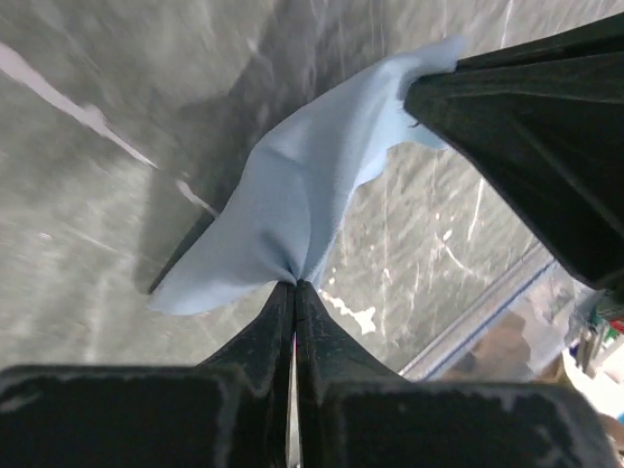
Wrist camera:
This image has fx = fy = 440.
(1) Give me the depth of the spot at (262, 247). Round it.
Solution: 14 centimetres.
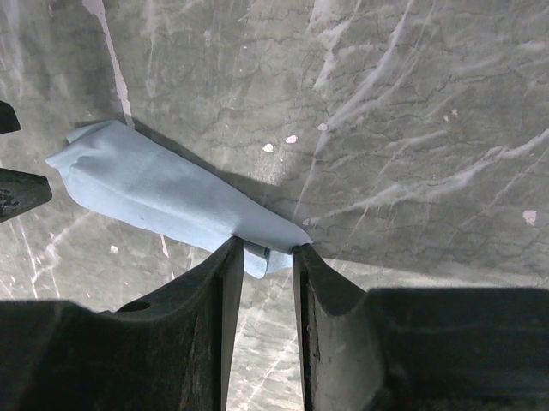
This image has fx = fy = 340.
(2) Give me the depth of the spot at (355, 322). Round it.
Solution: 4 centimetres.
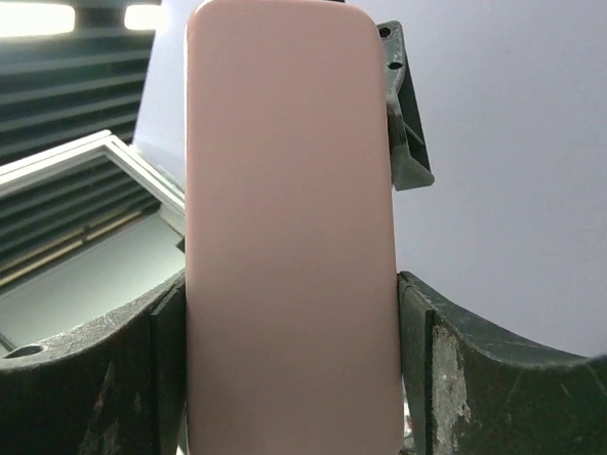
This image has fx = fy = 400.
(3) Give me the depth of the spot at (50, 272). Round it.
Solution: 277 centimetres.
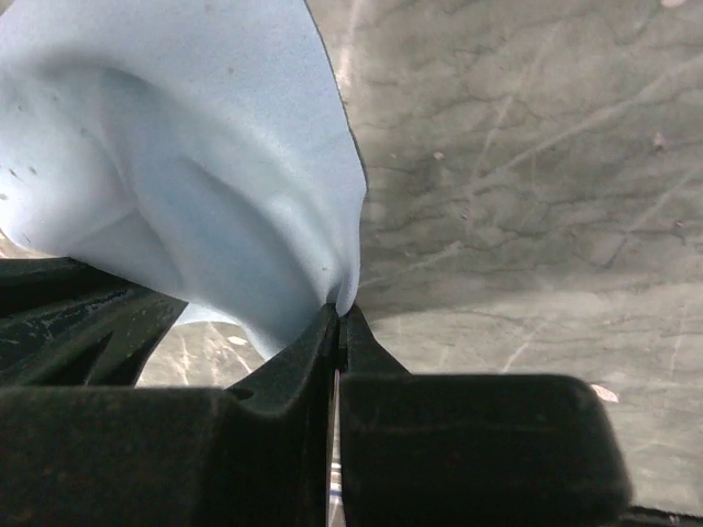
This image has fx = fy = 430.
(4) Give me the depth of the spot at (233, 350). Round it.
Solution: 19 centimetres.
